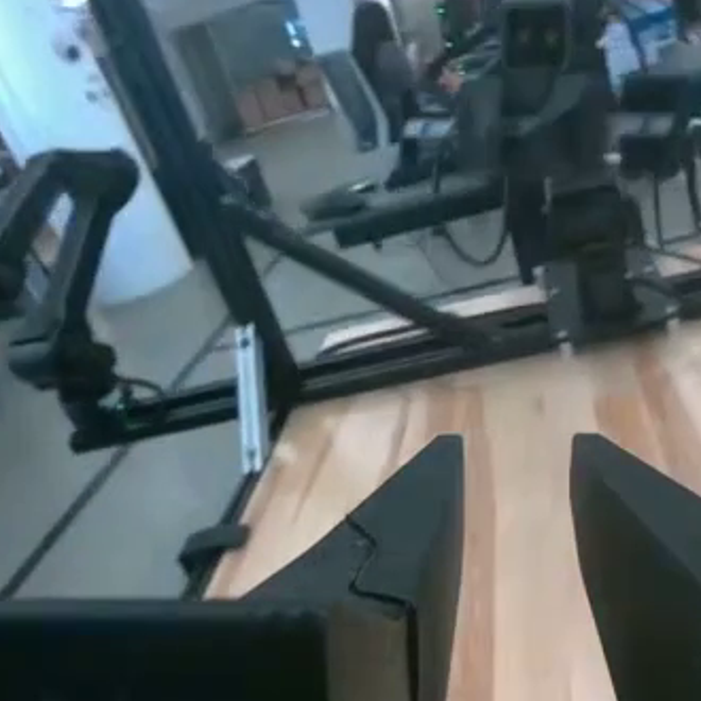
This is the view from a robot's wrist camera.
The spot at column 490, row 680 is 0 millimetres above the table.
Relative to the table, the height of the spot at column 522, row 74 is 289 millimetres.
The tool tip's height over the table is 289 millimetres.
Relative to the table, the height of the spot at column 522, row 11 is 324 millimetres.
